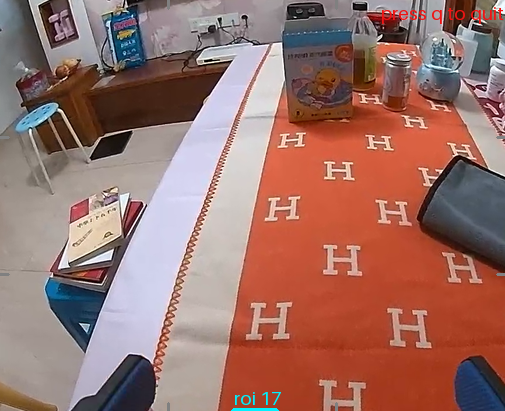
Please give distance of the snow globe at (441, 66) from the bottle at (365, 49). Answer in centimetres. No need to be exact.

17

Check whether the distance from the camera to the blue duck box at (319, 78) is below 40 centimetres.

no

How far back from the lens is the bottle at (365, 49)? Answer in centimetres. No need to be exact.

68

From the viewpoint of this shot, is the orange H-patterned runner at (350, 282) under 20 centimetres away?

no

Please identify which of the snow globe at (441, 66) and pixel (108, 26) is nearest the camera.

snow globe at (441, 66)

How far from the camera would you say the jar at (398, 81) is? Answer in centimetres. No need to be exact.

62

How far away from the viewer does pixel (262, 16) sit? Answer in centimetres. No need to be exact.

217

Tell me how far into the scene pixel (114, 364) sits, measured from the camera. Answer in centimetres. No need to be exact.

36

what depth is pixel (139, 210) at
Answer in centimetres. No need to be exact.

89

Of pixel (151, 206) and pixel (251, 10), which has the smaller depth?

pixel (151, 206)

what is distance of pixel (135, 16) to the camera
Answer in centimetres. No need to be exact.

221

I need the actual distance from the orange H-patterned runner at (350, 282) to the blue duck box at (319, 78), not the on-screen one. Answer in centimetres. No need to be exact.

38

